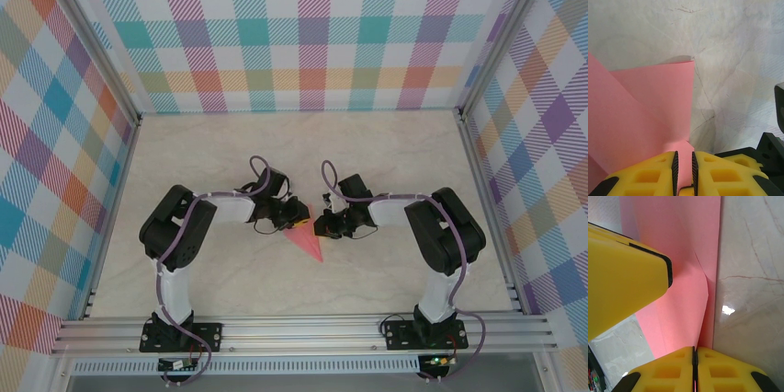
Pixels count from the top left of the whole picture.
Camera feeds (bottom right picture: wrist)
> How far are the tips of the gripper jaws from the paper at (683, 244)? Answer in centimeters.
About 6.2 cm.
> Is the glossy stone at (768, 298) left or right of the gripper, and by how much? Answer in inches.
Right by 1.0 in.
